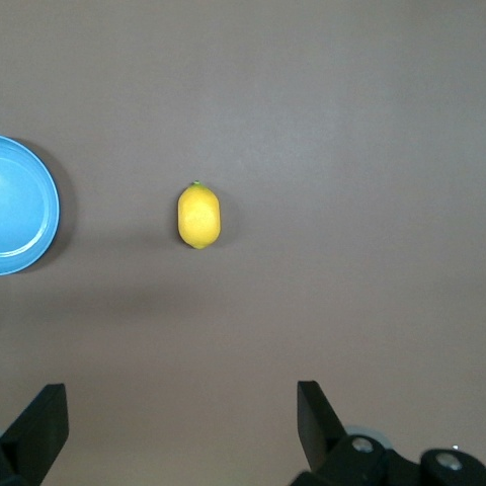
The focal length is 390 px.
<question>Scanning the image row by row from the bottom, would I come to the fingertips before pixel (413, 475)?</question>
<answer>No.</answer>
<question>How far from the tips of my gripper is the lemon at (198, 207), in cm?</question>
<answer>The separation between the fingertips and the lemon at (198, 207) measures 36.7 centimetres.</answer>
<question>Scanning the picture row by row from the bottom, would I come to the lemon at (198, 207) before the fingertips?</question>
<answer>No.</answer>
